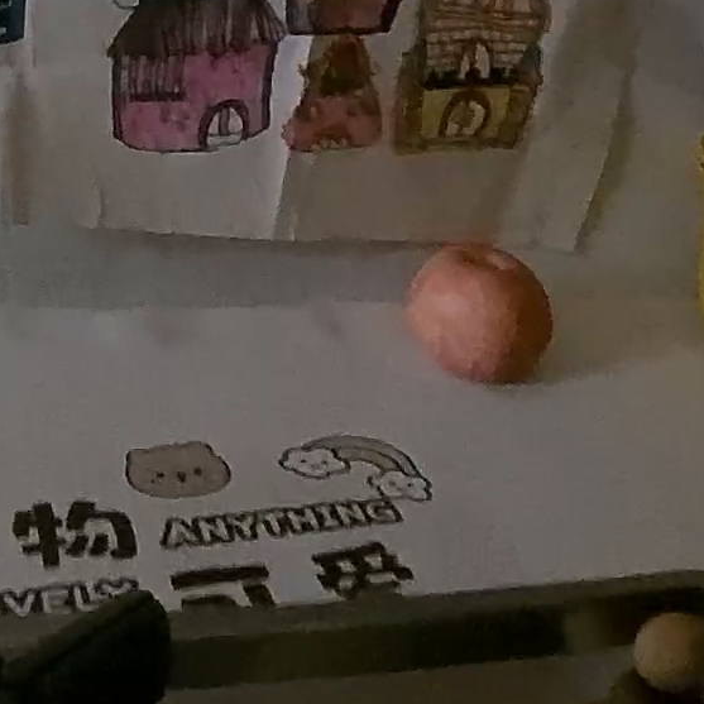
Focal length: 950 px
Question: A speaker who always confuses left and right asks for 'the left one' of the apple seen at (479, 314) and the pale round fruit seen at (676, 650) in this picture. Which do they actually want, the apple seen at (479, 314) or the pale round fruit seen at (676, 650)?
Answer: the pale round fruit

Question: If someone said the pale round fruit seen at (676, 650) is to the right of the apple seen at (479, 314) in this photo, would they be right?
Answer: yes

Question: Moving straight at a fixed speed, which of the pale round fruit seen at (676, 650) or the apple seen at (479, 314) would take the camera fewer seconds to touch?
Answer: the pale round fruit

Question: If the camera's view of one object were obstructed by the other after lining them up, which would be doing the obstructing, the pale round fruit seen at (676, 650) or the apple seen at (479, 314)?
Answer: the pale round fruit

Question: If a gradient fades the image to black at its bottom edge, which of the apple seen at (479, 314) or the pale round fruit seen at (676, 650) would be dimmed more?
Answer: the pale round fruit

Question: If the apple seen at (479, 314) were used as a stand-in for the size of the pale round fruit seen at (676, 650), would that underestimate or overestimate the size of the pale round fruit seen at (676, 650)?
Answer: overestimate

